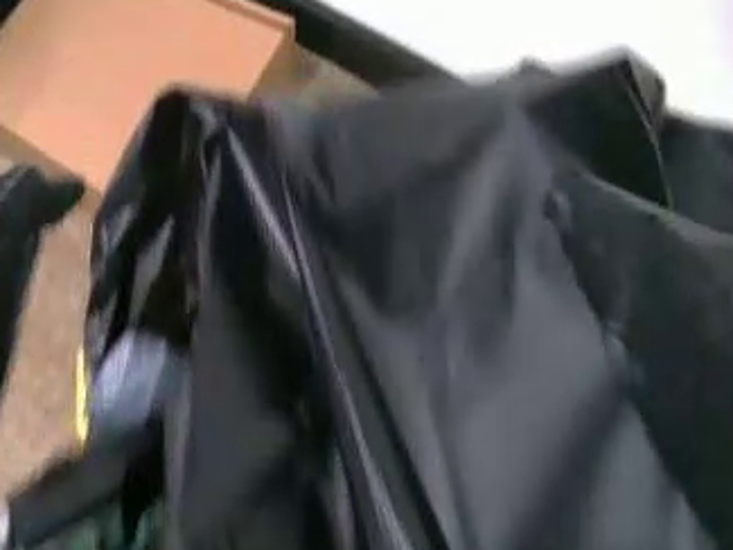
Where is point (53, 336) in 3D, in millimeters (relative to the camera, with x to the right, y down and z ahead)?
(-272, 42, 604)

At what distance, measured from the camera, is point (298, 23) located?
2.143 ft

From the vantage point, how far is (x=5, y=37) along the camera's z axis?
684 mm

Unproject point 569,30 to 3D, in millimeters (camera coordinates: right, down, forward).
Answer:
(118, -111, 463)

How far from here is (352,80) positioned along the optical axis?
26.02 inches

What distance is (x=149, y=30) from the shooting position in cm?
65.7

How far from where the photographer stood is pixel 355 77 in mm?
657

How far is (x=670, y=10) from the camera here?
41.4cm

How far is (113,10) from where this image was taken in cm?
67.5

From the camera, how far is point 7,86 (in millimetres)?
656

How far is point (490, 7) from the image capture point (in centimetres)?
49.4

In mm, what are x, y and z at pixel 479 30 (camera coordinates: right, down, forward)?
(74, -125, 513)
